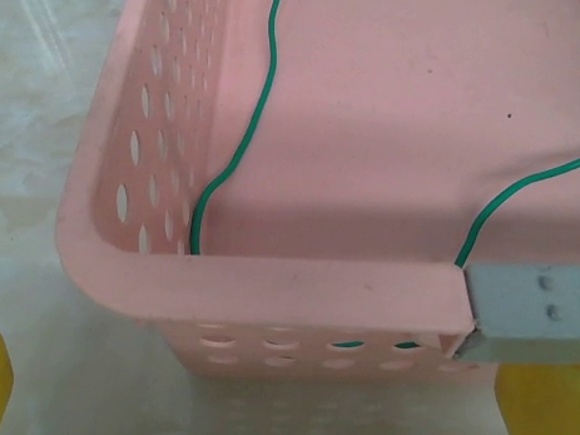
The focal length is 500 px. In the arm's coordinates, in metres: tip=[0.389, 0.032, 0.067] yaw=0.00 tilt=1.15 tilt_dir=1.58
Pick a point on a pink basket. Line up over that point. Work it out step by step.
Pink basket: pixel (269, 291)
Spot straight below the gripper: (252, 362)
Error right in the image ≈ 0.003 m
Error up in the image ≈ 0.002 m
Image right, in the arm's axes = (cos(yaw), sin(yaw)) = (cos(0.00), sin(0.00)) = (1.000, 0.000)
Image up, in the arm's axes = (-sin(yaw), cos(yaw)) = (0.000, 1.000)
Move = error right × image right + error up × image up = 0.003 × (1.000, 0.000) + 0.002 × (0.000, 1.000) = (0.003, 0.002) m
Target = tip + move = (0.389, 0.032) + (0.003, 0.002) = (0.392, 0.034) m
Distance to move = √(0.003² + 0.002²) = 0.004 m
Already lined up (within 0.02 m)? 0.004 < 0.02, so yes
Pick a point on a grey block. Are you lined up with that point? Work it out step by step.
Grey block: pixel (564, 316)
Spot straight below the gripper: (252, 362)
Error right in the image ≈ 0.045 m
Error up in the image ≈ -0.003 m
Image right, in the arm's axes = (cos(yaw), sin(yaw)) = (cos(0.00), sin(0.00)) = (1.000, 0.000)
Image up, in the arm's axes = (-sin(yaw), cos(yaw)) = (0.000, 1.000)
Move = error right × image right + error up × image up = 0.045 × (1.000, 0.000) + (-0.003) × (0.000, 1.000) = (0.045, -0.003) m
Target = tip + move = (0.389, 0.032) + (0.045, -0.003) = (0.434, 0.029) m
Distance to move = √(0.045² + (-0.003)²) = 0.045 m
Lined up (within 0.02 m)? 0.045 ≥ 0.02, so no
